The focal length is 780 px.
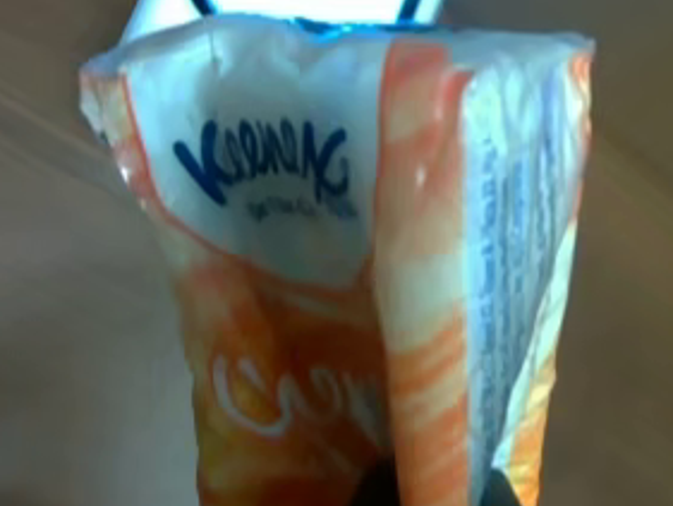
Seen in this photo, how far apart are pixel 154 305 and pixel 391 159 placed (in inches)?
8.69

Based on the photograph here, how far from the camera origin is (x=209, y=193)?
3.44 inches

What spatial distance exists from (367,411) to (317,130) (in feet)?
0.115

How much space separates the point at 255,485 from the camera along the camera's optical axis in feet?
0.348

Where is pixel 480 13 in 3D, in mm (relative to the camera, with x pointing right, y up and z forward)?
(70, 116, 365)

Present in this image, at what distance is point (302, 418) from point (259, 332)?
0.012 m

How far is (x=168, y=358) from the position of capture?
0.907 feet

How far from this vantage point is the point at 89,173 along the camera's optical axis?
0.282m

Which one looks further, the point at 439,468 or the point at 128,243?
the point at 128,243

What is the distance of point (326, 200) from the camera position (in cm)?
7.9

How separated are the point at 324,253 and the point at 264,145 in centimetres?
1.3

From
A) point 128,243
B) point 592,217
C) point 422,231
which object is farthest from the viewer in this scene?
point 592,217

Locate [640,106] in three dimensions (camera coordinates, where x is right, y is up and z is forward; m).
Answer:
(0.152, 0.073, 0.370)

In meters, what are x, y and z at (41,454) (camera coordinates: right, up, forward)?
(-0.089, -0.061, 0.255)

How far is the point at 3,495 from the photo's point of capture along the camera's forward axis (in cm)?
24.9

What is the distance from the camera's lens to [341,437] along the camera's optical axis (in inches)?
3.79

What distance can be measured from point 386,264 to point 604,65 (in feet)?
1.073

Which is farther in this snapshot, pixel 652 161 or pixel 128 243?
pixel 652 161

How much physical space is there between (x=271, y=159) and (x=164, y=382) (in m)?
0.207

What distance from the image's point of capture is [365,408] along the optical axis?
0.092 metres

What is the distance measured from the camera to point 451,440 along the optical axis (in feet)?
0.246

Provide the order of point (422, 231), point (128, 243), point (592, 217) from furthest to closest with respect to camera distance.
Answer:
point (592, 217) → point (128, 243) → point (422, 231)

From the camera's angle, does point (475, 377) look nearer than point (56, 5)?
Yes
